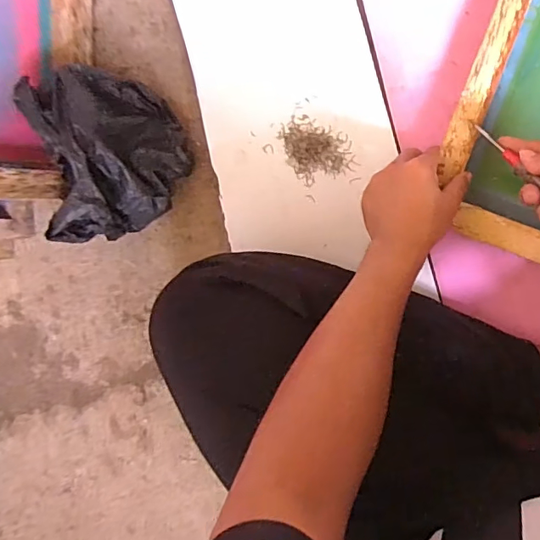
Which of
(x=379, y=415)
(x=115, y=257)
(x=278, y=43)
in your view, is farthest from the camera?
(x=115, y=257)

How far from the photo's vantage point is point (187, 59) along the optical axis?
647 mm

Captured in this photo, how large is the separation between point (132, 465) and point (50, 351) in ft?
0.638

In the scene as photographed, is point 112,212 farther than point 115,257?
No

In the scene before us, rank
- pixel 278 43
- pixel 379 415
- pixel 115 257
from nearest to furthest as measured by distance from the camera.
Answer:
pixel 379 415 < pixel 278 43 < pixel 115 257

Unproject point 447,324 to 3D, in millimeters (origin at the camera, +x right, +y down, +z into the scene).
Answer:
(205, 61, 534)

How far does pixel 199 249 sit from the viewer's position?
2.228 feet

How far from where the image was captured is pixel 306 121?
0.597 metres

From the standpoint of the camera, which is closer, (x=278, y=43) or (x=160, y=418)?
(x=278, y=43)

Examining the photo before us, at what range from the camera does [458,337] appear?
0.527 m

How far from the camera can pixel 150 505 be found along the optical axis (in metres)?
0.742

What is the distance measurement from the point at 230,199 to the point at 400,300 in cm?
29.0

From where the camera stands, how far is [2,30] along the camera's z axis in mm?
635

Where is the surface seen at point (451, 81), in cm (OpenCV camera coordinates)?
(21.3, -22.2, 52.1)

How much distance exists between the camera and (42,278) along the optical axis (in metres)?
0.769

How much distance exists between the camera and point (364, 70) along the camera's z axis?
1.849 ft

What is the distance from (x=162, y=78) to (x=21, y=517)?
2.109 feet

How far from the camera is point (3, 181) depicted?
1.993 feet

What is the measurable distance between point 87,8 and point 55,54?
0.247 ft

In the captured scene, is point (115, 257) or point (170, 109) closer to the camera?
point (170, 109)

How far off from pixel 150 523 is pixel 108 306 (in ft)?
0.977

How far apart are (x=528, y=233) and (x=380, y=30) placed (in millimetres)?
296

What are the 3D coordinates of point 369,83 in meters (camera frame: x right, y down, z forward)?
(0.124, -0.229, 0.563)
